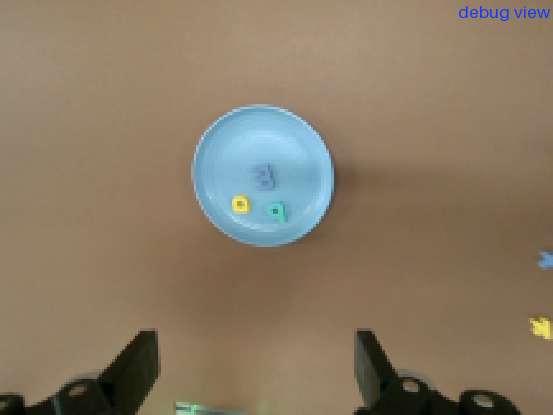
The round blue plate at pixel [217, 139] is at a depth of 46.4 cm.
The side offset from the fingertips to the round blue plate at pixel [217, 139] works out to 7.6 cm to the left.
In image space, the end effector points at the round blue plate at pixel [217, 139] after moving up.
